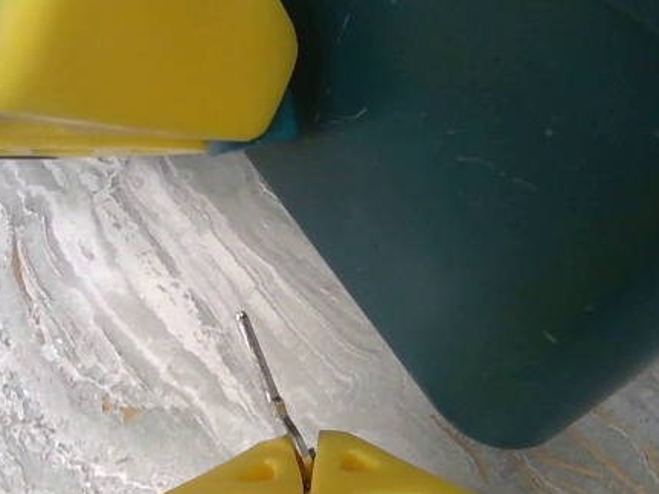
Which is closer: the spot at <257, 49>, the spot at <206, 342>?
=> the spot at <257, 49>
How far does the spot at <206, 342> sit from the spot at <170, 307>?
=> 16 mm
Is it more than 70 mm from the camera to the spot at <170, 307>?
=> yep
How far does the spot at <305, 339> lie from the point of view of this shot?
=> 153 mm
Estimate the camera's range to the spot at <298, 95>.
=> 88 mm
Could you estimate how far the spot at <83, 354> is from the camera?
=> 163 mm
